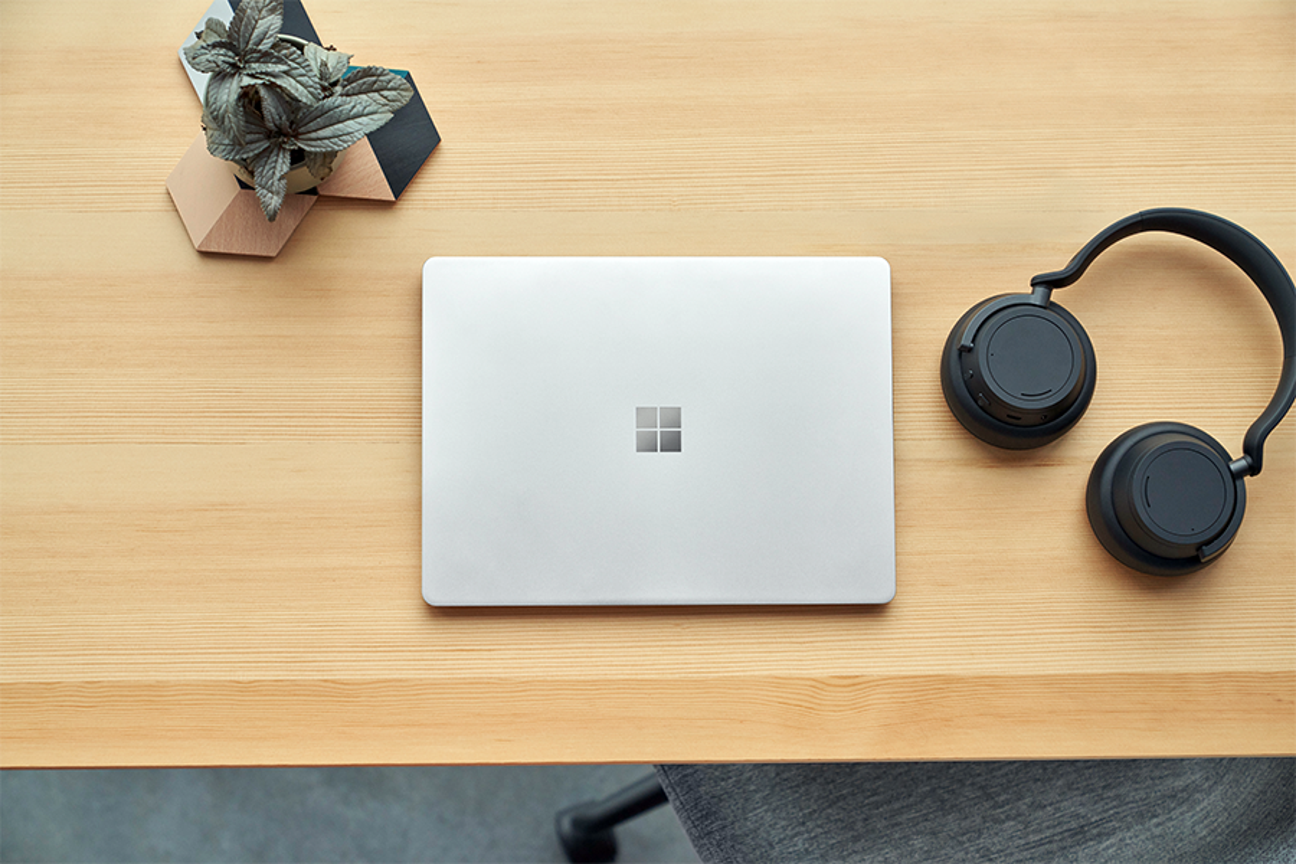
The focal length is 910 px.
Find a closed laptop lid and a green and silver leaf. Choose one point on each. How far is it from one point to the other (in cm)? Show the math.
Closed laptop lid: at (655, 431), depth ~ 53.4 cm
Green and silver leaf: at (339, 123), depth ~ 51.2 cm
Difference across the image ~ 25.0 cm
Depth difference = 53.4 - 51.2 = 2.2 cm
Straight-line distance = sqrt(difference across the image**2 + depth difference**2) = sqrt(25.0**2 + 2.2**2) = 25.1 cm
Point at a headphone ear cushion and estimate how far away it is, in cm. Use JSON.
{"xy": [1165, 498], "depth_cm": 50.7}
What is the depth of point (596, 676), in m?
0.531
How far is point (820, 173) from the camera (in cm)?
57.4
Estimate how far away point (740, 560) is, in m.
0.529
